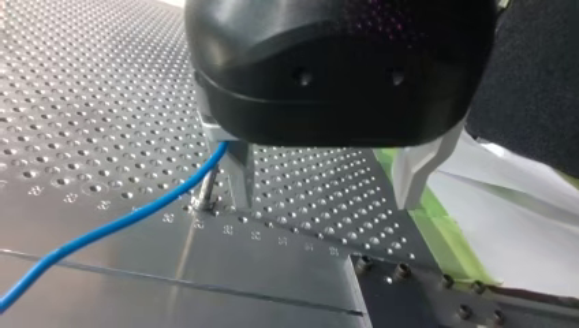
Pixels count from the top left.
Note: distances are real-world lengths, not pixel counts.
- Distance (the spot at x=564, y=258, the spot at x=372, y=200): 8.7 in
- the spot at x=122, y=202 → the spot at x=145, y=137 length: 3.8 in
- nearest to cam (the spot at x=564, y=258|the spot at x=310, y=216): the spot at x=310, y=216
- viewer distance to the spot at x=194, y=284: 9.3 in
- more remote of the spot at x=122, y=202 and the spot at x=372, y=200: the spot at x=372, y=200
